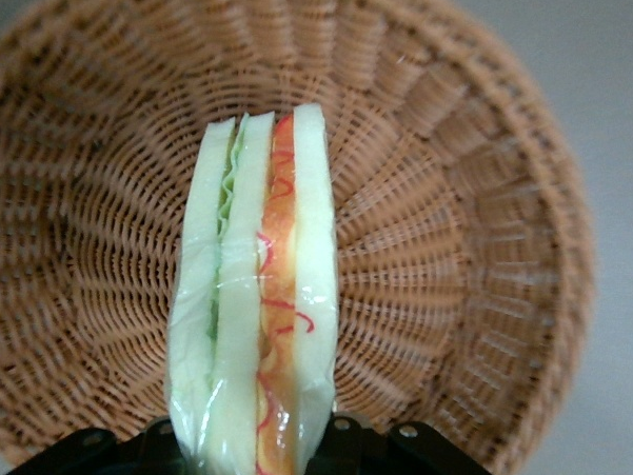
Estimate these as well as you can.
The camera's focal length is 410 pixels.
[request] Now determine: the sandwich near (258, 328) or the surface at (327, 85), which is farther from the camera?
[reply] My answer is the surface at (327, 85).
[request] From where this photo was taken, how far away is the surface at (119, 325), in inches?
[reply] The camera is 8.7 in from the surface at (119, 325).
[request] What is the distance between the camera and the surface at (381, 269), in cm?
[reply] 20.9 cm, roughly.
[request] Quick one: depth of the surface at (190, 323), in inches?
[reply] About 4.7 in from the camera.
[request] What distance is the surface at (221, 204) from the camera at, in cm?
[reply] Roughly 13.5 cm from the viewpoint.
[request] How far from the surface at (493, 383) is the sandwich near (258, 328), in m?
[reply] 0.141 m
